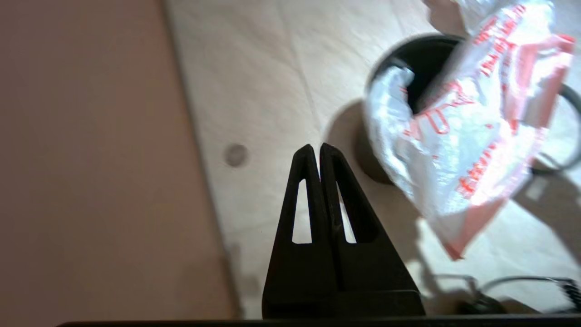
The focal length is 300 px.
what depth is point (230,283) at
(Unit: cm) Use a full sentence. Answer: Judging by eye, point (230,283) is 63.6 centimeters from the camera.
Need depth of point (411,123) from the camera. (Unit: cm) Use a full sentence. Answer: The range from the camera to point (411,123) is 40.6 centimeters.
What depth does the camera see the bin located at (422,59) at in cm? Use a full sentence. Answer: Judging by eye, the bin located at (422,59) is 53.3 centimeters from the camera.
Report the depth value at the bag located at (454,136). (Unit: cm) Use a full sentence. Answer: Judging by eye, the bag located at (454,136) is 37.0 centimeters from the camera.
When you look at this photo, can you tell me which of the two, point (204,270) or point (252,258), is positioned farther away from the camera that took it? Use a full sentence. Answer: Of point (204,270) and point (252,258), the camera is farther from point (252,258).
